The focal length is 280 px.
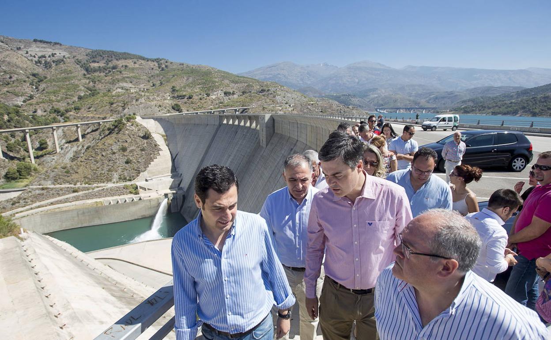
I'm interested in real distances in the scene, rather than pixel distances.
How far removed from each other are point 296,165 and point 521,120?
81.7 ft

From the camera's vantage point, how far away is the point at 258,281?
2.01 m

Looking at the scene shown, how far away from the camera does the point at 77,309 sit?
18.0 ft

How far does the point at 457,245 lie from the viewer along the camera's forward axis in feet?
4.09

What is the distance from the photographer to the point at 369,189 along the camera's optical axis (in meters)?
2.13

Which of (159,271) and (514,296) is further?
(159,271)

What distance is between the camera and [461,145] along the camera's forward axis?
6.11 m

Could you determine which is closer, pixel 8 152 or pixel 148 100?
pixel 8 152

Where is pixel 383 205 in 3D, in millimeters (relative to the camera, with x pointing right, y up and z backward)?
(822, -272, -2127)

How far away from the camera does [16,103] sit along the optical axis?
6688 centimetres

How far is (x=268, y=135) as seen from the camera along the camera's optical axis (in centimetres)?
2030

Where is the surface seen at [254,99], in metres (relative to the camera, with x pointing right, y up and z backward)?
(-5.12, 16.94, -66.50)

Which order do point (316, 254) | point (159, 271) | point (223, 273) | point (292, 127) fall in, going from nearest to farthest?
point (223, 273) < point (316, 254) < point (159, 271) < point (292, 127)

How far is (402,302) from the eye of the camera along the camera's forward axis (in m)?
1.51

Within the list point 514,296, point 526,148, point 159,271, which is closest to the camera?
point 514,296

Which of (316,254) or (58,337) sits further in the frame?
(58,337)

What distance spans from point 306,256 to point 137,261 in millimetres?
15839

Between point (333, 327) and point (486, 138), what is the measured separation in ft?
29.0

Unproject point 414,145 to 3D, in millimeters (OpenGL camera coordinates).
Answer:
(3036, 534, -6062)

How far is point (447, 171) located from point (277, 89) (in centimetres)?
7025

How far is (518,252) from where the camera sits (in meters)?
3.13

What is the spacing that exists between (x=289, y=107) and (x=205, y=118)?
23675 mm

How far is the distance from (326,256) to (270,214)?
822 millimetres
